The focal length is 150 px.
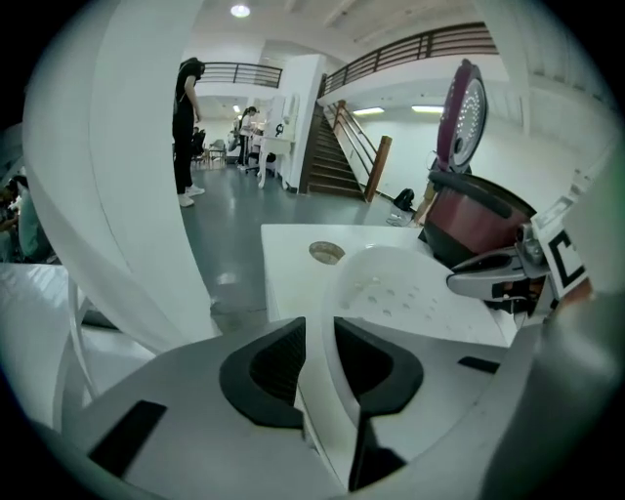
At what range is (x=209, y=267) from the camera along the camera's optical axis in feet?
2.63

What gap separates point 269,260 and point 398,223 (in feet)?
8.07

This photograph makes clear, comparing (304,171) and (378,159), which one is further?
(378,159)

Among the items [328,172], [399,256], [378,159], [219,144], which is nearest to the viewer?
[399,256]

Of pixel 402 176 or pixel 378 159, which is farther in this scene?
pixel 402 176

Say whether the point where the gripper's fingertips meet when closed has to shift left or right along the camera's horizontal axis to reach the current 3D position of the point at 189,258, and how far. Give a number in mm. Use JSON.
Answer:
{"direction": "left", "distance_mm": 417}

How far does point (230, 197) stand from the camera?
5.426 feet

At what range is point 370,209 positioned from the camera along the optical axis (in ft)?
7.81

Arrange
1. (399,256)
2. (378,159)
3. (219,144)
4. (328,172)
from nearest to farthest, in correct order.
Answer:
(399,256), (378,159), (328,172), (219,144)

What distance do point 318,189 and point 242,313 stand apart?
2.24 m

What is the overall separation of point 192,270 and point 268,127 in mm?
3780

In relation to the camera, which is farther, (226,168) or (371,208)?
(226,168)

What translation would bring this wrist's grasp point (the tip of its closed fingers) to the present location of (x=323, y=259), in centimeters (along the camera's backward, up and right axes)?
(-10.7, 3.7, 0.3)

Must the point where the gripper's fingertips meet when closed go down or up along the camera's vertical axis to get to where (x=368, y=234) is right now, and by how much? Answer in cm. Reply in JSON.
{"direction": "up", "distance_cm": 8.0}

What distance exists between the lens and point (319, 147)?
2829mm

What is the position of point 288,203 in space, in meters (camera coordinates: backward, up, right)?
(-1.832, 0.573, -0.354)

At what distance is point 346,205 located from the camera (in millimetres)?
2241

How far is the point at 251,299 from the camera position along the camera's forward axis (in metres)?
0.72

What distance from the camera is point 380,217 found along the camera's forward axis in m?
2.22

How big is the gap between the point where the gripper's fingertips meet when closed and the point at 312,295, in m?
0.05

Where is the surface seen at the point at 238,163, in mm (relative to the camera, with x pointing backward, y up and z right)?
(-3065, 2068, -1888)

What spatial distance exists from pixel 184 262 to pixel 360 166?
129.70 inches

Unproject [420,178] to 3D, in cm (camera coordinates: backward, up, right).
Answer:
(-268.9, 155.6, 232.1)

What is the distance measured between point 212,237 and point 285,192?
138.7 cm

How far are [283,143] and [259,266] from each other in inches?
72.40

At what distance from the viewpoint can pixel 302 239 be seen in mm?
247

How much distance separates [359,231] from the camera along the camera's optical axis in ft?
0.97
